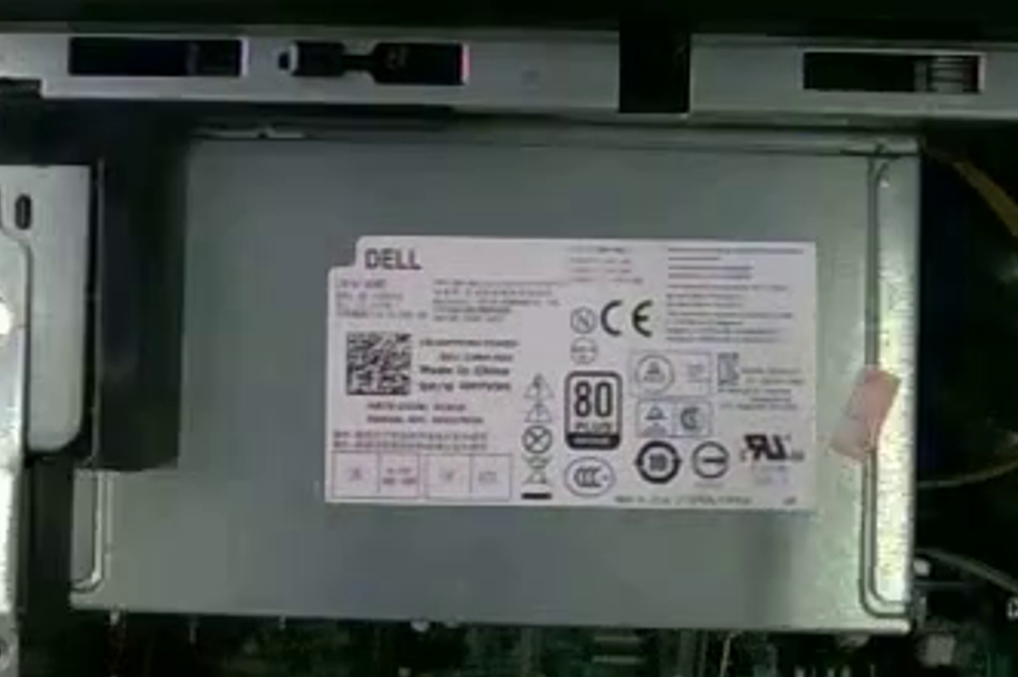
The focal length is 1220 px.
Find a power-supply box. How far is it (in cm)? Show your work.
Position in the image: (498, 384)
Edges: (183, 362), (909, 382)
Span in pixels = √((909 − 183)² + (382 − 362)²) = 726 px
True span ≈ 11.5 cm
Depth = focal length × true span ÷ span in pixels = 1220 × 11.5 ÷ 726 = 19.3 cm
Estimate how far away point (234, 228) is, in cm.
19.5
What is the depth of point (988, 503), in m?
0.339
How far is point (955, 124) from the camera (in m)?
0.186
